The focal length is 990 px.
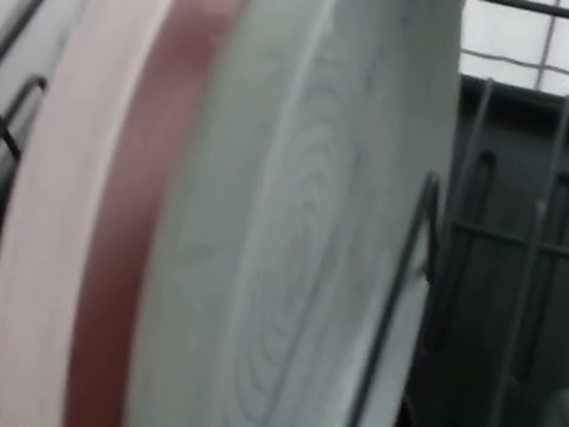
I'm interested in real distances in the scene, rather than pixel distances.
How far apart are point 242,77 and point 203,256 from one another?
27 millimetres

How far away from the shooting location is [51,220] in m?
0.15

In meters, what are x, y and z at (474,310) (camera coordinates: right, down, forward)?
(0.061, 0.031, 0.318)

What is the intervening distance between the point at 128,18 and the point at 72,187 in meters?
0.03

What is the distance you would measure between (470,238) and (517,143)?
0.04 m

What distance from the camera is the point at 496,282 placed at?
323mm

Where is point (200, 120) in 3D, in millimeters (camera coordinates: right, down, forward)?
(-12, -14, 146)

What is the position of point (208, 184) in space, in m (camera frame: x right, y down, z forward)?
(-0.011, -0.004, 0.142)

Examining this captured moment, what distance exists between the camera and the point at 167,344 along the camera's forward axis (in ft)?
0.46

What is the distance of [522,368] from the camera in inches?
12.15

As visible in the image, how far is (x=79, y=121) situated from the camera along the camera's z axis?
150 millimetres

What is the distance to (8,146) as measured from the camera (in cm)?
31.8

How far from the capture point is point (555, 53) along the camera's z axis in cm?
38.9

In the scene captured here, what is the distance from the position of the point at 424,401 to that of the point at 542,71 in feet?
0.49

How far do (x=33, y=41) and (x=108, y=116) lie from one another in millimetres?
198

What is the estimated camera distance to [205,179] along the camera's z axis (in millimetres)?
142

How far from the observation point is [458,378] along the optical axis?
0.999 ft

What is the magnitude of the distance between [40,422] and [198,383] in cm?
2.7
